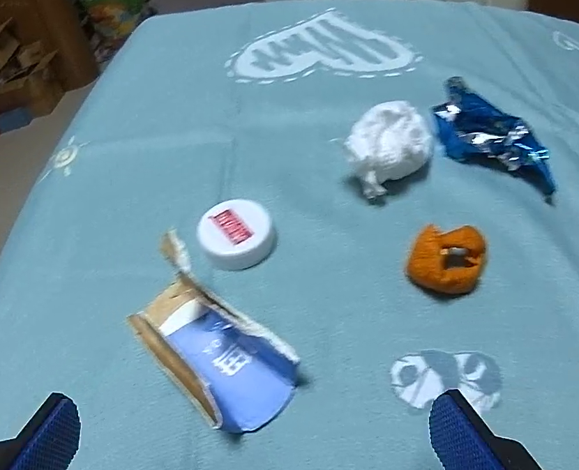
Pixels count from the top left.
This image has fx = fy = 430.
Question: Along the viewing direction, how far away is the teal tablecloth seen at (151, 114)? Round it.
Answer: 0.32 metres

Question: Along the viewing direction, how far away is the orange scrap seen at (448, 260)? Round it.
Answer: 0.19 metres

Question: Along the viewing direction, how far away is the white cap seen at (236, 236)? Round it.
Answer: 0.21 metres

